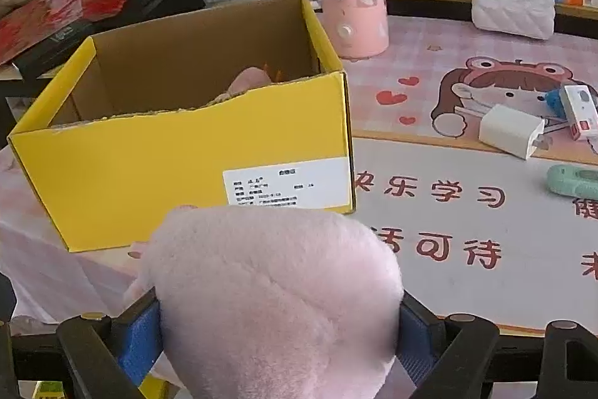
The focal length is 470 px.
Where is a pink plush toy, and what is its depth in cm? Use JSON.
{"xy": [280, 305], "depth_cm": 10.8}
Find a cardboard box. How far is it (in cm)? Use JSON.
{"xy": [123, 139], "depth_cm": 30.0}
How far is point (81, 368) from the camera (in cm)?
7.1
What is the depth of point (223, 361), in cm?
10.8
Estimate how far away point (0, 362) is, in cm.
6.8
